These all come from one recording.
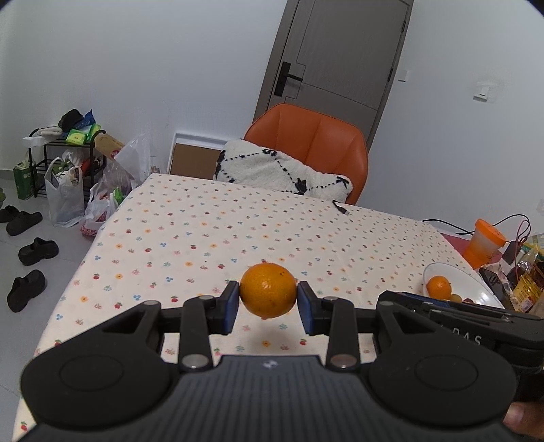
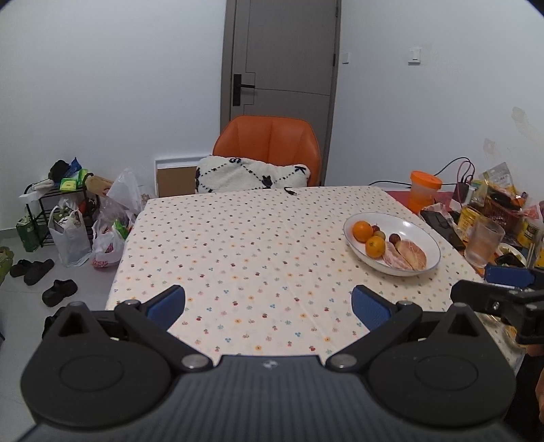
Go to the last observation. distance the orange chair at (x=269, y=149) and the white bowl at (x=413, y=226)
31.1 inches
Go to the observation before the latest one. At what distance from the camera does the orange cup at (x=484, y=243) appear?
17.4 inches
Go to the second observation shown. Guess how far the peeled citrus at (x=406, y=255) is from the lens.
16.6 inches
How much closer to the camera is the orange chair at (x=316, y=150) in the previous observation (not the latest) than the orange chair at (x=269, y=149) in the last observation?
7.4 inches
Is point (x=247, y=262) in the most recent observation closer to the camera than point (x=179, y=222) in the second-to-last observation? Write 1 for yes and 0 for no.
0
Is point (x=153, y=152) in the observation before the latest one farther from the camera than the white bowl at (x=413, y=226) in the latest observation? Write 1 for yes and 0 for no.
1
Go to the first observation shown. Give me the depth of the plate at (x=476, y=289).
12.8 inches
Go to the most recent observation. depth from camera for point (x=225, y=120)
66.2 inches
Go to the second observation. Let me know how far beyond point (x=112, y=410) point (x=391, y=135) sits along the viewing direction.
49.2 inches
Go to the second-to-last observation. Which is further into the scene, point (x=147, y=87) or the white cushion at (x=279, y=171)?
point (x=147, y=87)
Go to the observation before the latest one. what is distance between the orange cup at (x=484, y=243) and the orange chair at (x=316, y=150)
27.1 inches
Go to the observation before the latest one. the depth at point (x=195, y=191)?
16.7 inches
